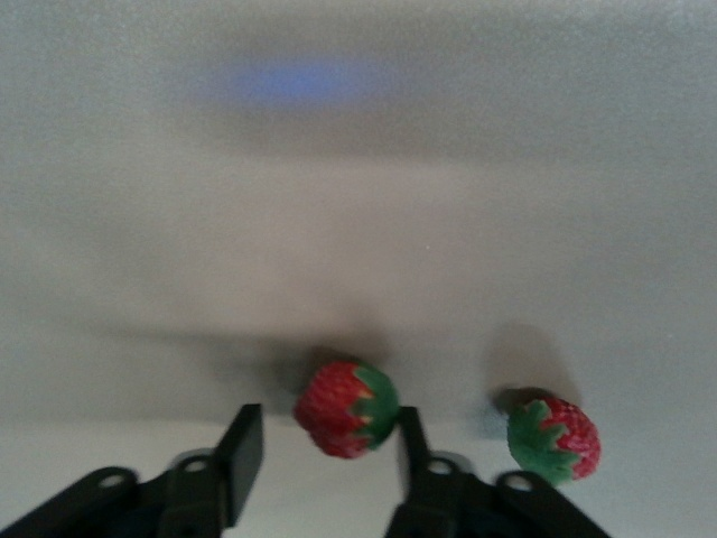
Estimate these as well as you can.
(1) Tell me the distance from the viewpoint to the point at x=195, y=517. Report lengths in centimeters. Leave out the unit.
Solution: 8.9
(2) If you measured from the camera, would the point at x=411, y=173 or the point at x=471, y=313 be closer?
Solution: point at x=411, y=173
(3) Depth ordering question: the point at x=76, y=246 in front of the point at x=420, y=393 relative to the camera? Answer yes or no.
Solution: Yes
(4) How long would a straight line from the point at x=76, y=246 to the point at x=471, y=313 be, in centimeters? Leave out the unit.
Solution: 12.3
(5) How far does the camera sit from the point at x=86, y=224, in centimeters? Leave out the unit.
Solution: 12.1
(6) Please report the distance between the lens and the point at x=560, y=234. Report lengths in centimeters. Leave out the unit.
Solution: 13.2
